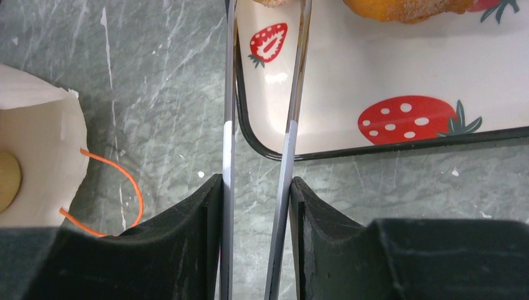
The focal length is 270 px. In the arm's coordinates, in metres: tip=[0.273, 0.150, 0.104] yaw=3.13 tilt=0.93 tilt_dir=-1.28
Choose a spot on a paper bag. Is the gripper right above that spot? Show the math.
Paper bag: at (43, 125)
Where the gripper would land: (303, 169)
Gap right in the picture ≈ -0.366 m
Gap up in the picture ≈ 0.051 m
Picture right, in the arm's axes = (cos(yaw), sin(yaw)) = (cos(3.13), sin(3.13)) = (-1.000, 0.012)
Picture up, in the arm's axes = (-sin(yaw), cos(yaw)) = (-0.012, -1.000)
Move = gap right * picture right + gap up * picture up = -0.366 * (-1.000, 0.012) + 0.051 * (-0.012, -1.000) = (0.365, -0.055) m
Goal = tip + move = (0.273, 0.150) + (0.365, -0.055) = (0.638, 0.095) m
Distance to move = sqrt(0.365^2 + (-0.055)^2) = 0.369 m
Lined up (within 0.02 m)? 0.369 >= 0.02, so no
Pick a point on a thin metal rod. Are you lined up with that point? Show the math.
Thin metal rod: at (226, 254)
Where the gripper would land: (303, 169)
Gap right in the picture ≈ -0.005 m
Gap up in the picture ≈ -0.031 m
Picture right, in the arm's axes = (cos(yaw), sin(yaw)) = (cos(3.13), sin(3.13)) = (-1.000, 0.012)
Picture up, in the arm's axes = (-sin(yaw), cos(yaw)) = (-0.012, -1.000)
Move = gap right * picture right + gap up * picture up = -0.005 * (-1.000, 0.012) + (-0.031) * (-0.012, -1.000) = (0.005, 0.031) m
Goal = tip + move = (0.273, 0.150) + (0.005, 0.031) = (0.278, 0.181) m
Distance to move = sqrt(0.005^2 + 0.031^2) = 0.031 m
Lined up (within 0.02 m)? 0.031 >= 0.02, so no
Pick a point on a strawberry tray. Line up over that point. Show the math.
Strawberry tray: at (415, 85)
Where the gripper would land: (303, 169)
Gap right in the picture ≈ 0.088 m
Gap up in the picture ≈ 0.066 m
Picture right, in the arm's axes = (cos(yaw), sin(yaw)) = (cos(3.13), sin(3.13)) = (-1.000, 0.012)
Picture up, in the arm's axes = (-sin(yaw), cos(yaw)) = (-0.012, -1.000)
Move = gap right * picture right + gap up * picture up = 0.088 * (-1.000, 0.012) + 0.066 * (-0.012, -1.000) = (-0.089, -0.065) m
Goal = tip + move = (0.273, 0.150) + (-0.089, -0.065) = (0.184, 0.085) m
Distance to move = sqrt((-0.089)^2 + (-0.065)^2) = 0.110 m
Already lined up (within 0.02 m)? 0.110 >= 0.02, so no
